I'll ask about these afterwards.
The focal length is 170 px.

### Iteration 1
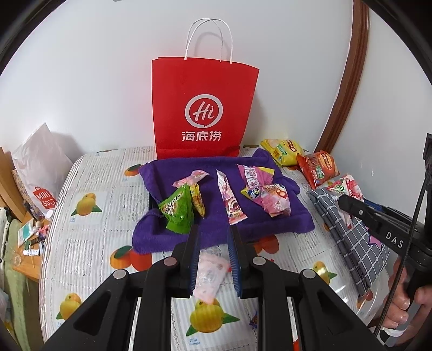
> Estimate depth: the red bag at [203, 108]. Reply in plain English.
The picture puts the red bag at [203, 108] at a depth of 332 mm.
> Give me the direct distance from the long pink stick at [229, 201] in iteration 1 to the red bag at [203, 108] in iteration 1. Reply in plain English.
A string stretched from the long pink stick at [229, 201] in iteration 1 to the red bag at [203, 108] in iteration 1 would measure 209 mm.

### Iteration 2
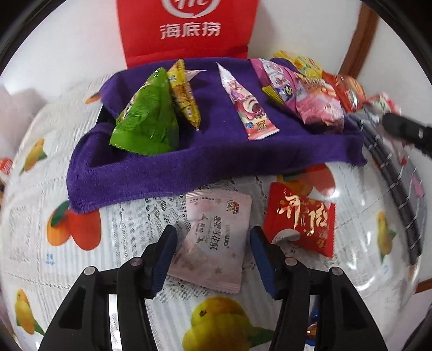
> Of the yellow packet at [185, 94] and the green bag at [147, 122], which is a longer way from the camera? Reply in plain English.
Seen from the camera, of the yellow packet at [185, 94] and the green bag at [147, 122] the further one is the yellow packet.
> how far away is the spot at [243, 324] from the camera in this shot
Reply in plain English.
The camera's distance to the spot at [243, 324] comes out to 92 mm.
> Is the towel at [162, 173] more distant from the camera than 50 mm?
Yep.
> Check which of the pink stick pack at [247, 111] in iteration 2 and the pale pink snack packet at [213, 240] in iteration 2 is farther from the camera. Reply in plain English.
Of the pink stick pack at [247, 111] in iteration 2 and the pale pink snack packet at [213, 240] in iteration 2, the more remote from the camera is the pink stick pack.
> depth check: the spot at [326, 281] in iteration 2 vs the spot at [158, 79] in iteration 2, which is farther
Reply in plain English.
As for the spot at [326, 281] in iteration 2 and the spot at [158, 79] in iteration 2, the farther away is the spot at [158, 79] in iteration 2.
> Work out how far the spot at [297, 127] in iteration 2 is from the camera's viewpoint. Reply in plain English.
Looking through the camera, the spot at [297, 127] in iteration 2 is about 191 mm away.
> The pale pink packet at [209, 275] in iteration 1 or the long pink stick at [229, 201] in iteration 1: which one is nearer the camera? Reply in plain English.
In the comparison between the pale pink packet at [209, 275] in iteration 1 and the long pink stick at [229, 201] in iteration 1, the closer to the camera is the pale pink packet.
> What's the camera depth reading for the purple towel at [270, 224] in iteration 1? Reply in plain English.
The purple towel at [270, 224] in iteration 1 lies at roughly 305 mm from the camera.
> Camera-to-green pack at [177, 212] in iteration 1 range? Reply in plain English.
The green pack at [177, 212] in iteration 1 has a depth from the camera of 264 mm.
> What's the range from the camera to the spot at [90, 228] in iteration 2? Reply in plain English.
The spot at [90, 228] in iteration 2 sits 114 mm from the camera.
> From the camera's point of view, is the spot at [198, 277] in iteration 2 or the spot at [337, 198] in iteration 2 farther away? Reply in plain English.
Depth comparison of the spot at [337, 198] in iteration 2 and the spot at [198, 277] in iteration 2: the farther is the spot at [337, 198] in iteration 2.
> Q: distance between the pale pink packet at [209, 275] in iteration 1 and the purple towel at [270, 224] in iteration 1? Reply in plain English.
The actual distance between the pale pink packet at [209, 275] in iteration 1 and the purple towel at [270, 224] in iteration 1 is close to 149 mm.
